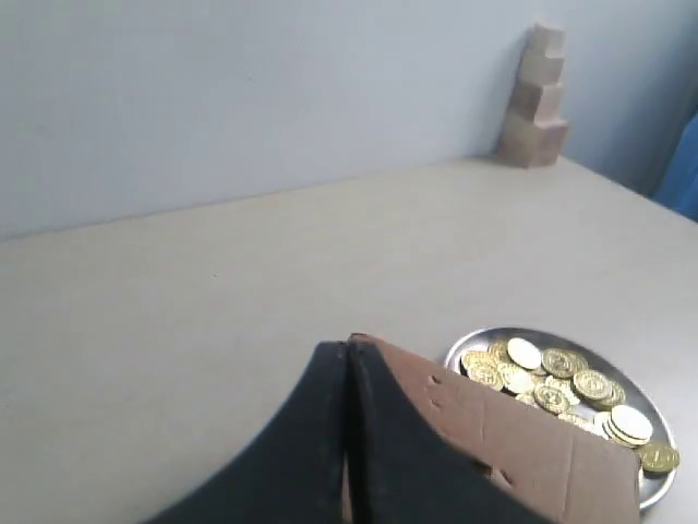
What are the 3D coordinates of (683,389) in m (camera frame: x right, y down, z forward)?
(0.342, 0.154, 0.551)

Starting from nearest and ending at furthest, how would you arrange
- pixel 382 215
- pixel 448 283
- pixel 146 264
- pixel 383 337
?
pixel 383 337 → pixel 146 264 → pixel 448 283 → pixel 382 215

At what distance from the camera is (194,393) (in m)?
0.458

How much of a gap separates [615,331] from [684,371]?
0.076 metres

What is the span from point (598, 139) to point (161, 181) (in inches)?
42.05

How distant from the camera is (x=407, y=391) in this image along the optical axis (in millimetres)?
346

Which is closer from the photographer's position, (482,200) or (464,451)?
(464,451)

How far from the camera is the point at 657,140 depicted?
1528 mm

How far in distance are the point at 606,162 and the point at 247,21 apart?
1.107 m

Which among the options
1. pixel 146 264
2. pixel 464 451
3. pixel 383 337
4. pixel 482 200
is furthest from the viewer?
pixel 482 200

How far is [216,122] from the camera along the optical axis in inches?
26.99

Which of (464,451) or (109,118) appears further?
(109,118)

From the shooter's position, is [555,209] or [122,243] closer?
[122,243]

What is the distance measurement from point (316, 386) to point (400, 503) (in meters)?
0.034

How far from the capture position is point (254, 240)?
67.7 centimetres

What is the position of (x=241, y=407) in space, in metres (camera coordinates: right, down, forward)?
(-0.088, 0.143, 0.452)

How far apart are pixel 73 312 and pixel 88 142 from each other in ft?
0.655

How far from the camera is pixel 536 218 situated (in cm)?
84.7

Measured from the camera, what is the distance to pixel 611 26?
1.097 meters

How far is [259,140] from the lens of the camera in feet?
2.417

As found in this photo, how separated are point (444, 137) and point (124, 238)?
573 millimetres

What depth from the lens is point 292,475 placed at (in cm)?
6.8

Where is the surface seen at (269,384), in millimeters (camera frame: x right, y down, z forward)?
(-68, 131, 477)
